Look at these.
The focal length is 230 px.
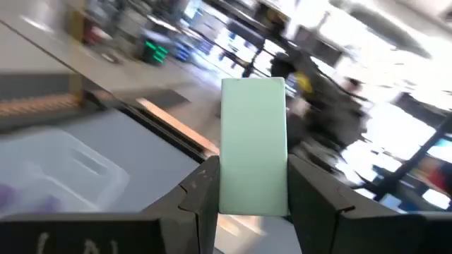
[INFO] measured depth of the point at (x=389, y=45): 336 cm
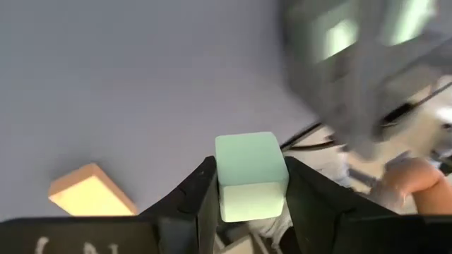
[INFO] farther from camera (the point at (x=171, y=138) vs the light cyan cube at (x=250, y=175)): The point at (x=171, y=138)
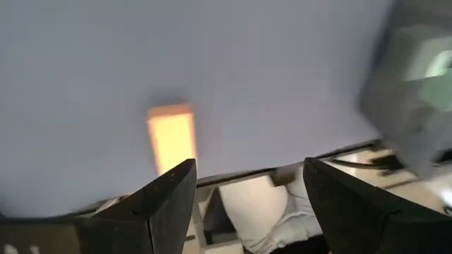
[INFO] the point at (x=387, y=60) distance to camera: 17 cm
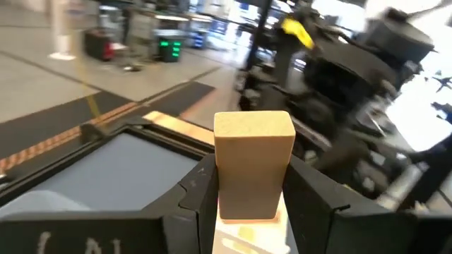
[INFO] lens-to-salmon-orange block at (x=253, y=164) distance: 9 cm
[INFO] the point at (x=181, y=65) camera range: 456 cm
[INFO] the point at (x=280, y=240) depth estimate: 36 cm
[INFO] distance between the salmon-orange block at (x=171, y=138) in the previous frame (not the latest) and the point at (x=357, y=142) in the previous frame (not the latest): 21 cm
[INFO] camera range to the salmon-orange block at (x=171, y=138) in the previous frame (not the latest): 17 cm
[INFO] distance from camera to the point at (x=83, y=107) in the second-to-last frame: 16 cm
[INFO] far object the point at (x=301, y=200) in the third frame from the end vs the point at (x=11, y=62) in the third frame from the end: The point at (x=11, y=62) in the third frame from the end
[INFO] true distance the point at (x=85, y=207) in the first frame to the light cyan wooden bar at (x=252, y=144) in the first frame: 36 cm
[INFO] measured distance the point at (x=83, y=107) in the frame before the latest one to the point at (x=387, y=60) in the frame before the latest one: 23 cm
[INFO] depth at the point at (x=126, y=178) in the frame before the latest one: 21 cm
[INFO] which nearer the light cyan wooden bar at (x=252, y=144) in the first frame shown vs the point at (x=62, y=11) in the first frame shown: The light cyan wooden bar at (x=252, y=144) in the first frame shown
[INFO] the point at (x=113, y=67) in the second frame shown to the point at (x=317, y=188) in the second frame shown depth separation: 6 cm
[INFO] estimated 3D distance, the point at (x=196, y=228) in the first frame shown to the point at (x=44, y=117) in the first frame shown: 51 cm
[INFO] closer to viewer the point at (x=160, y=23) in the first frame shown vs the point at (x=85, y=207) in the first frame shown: The point at (x=85, y=207) in the first frame shown
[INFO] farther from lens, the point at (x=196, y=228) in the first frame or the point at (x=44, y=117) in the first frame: The point at (x=44, y=117) in the first frame
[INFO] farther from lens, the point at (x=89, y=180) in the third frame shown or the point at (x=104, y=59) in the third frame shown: The point at (x=89, y=180) in the third frame shown
